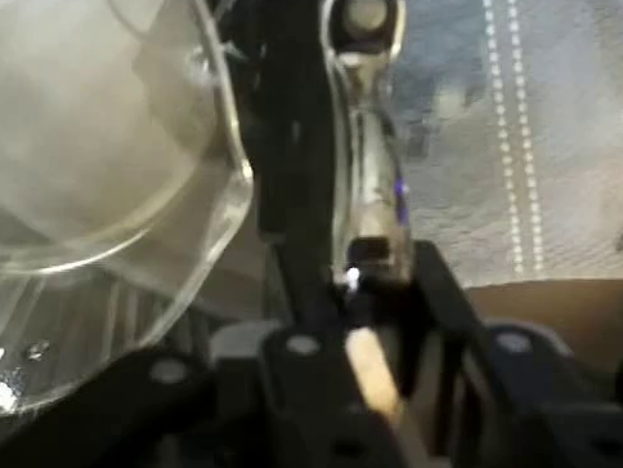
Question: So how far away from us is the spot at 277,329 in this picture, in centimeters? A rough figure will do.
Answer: 14 centimeters

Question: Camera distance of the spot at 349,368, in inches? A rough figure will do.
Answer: 5 inches

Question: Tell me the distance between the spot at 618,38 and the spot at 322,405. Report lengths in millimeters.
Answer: 306 millimeters

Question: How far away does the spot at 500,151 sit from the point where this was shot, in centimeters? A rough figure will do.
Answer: 40 centimeters

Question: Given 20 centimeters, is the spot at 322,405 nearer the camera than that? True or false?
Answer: true

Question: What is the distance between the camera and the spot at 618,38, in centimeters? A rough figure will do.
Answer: 38 centimeters

